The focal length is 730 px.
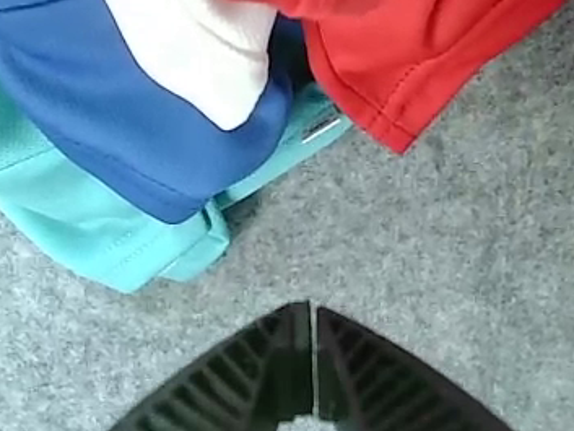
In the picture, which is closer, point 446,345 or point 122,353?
point 446,345

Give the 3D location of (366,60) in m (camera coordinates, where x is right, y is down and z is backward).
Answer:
(0.022, -0.042, -0.197)

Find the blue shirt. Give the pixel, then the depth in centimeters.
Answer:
(28,18), 18.6 centimeters

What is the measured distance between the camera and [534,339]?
231mm

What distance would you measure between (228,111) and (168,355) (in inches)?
4.92

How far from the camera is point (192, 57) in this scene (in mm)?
163

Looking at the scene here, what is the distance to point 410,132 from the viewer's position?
0.225m

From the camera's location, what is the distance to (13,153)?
22.5 centimetres

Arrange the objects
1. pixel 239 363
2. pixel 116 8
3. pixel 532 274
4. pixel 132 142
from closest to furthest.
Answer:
pixel 239 363 < pixel 116 8 < pixel 132 142 < pixel 532 274

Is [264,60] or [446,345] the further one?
[446,345]

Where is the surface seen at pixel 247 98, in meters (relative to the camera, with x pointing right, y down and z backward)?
(-0.009, -0.028, -0.179)

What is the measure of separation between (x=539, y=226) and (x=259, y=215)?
0.094 metres

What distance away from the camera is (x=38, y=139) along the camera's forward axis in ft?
0.735

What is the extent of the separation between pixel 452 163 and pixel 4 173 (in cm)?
13.7

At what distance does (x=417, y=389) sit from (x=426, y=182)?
0.134 meters

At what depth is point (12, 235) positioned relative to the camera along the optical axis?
29.0cm

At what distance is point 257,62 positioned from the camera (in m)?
0.168

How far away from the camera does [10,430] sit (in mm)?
306

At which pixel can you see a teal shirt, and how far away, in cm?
(44,189), 23.2 cm
